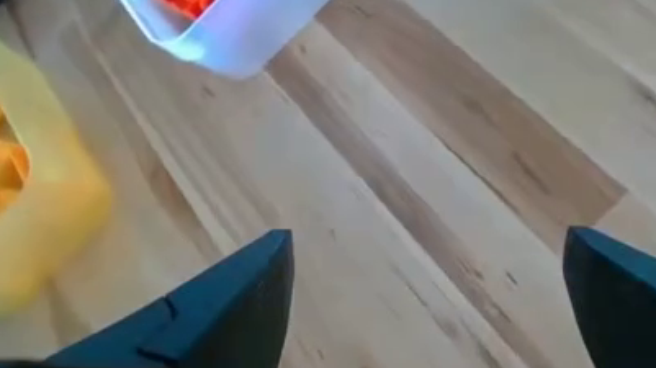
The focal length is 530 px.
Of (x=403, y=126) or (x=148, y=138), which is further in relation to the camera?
(x=148, y=138)

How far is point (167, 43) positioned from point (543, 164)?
0.202 metres

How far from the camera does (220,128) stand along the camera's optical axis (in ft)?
1.099

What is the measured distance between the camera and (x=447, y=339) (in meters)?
0.246

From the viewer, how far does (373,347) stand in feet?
0.850

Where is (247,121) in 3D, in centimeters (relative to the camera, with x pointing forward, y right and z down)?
(32.7, -4.8, -3.8)

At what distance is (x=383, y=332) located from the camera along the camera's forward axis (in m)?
0.259

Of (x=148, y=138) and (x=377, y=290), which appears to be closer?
(x=377, y=290)

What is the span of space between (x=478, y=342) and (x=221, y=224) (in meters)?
0.158

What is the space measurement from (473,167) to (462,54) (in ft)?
0.212

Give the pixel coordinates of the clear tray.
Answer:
(259, 2)

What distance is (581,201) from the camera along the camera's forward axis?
0.771 ft

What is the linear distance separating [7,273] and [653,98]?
36.2 centimetres

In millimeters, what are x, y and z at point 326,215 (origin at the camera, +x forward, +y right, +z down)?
(288, 0, 16)

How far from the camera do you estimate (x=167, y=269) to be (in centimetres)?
32.3

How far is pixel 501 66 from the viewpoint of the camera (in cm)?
26.8

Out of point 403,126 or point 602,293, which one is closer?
point 602,293

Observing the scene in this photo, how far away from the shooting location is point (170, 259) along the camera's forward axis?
323mm
